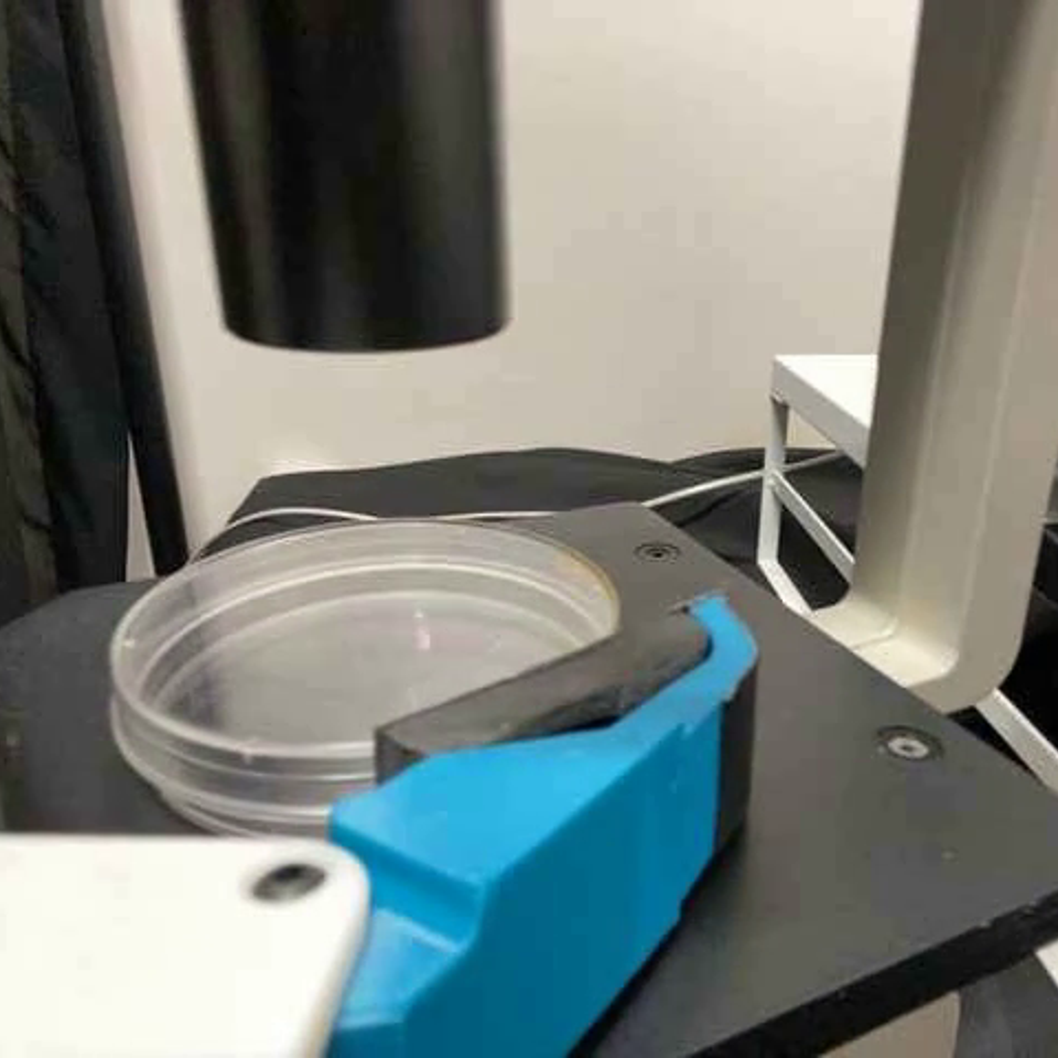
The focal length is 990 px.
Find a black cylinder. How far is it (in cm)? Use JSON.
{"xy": [349, 199], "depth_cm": 12.7}
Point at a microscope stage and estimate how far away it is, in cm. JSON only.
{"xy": [867, 847], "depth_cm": 15.2}
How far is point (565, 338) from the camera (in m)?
0.856
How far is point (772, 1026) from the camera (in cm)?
12.3
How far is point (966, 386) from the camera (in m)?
0.206
